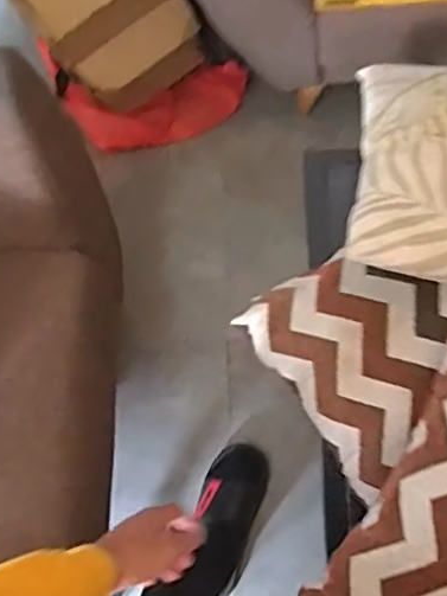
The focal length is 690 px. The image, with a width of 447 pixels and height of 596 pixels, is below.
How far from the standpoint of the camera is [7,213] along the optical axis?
93.4 centimetres

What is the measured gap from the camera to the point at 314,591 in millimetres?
641

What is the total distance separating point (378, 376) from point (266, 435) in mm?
666

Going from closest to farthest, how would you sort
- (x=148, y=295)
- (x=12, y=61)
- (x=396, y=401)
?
(x=396, y=401) → (x=12, y=61) → (x=148, y=295)

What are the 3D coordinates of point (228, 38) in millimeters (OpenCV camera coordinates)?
(11, -419, 1121)

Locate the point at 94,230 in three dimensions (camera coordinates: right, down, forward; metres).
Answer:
(-0.186, -0.099, 1.038)

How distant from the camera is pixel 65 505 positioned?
2.993 ft

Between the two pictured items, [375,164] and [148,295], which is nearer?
[375,164]

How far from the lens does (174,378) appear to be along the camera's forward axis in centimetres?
138.4

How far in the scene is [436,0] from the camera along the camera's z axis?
1006 millimetres

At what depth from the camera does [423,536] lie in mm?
596

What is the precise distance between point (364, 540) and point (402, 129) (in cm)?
41.1

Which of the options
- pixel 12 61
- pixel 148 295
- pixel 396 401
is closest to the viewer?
pixel 396 401

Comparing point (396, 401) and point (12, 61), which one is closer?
point (396, 401)

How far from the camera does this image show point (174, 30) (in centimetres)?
134.2

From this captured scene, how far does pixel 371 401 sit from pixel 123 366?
78.1 cm

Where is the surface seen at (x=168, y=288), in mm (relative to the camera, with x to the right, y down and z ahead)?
(-104, -18, 1395)

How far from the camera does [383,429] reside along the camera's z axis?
2.256 feet

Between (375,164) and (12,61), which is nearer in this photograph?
(375,164)

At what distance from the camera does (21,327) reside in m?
0.951

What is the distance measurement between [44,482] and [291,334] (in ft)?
1.299

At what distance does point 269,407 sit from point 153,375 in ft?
0.797

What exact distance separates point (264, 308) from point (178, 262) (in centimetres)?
65.9
